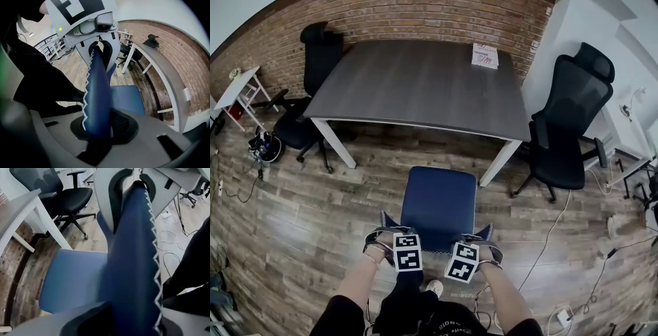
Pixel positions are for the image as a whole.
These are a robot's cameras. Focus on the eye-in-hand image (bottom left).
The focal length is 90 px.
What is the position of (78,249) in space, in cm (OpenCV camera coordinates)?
(-31.2, -3.3, 108.0)

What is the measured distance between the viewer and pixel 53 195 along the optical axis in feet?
2.010

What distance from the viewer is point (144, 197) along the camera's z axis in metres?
0.090

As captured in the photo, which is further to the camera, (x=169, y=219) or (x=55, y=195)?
(x=169, y=219)

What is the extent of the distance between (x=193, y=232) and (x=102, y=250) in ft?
4.718

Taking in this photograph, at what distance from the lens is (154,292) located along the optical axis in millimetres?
57

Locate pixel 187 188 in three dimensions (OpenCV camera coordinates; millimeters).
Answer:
(86, -73, 63)

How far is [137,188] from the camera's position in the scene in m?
0.093

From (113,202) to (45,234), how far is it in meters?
1.397

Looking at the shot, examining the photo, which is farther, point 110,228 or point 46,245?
point 46,245

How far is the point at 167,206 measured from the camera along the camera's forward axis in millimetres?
1362

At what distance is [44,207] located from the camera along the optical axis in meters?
0.514

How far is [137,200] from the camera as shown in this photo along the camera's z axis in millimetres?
85

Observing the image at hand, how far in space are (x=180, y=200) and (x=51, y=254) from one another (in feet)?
8.767

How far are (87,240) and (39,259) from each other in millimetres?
693

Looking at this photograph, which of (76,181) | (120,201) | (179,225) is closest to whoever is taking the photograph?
(120,201)

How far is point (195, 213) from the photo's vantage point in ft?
4.120
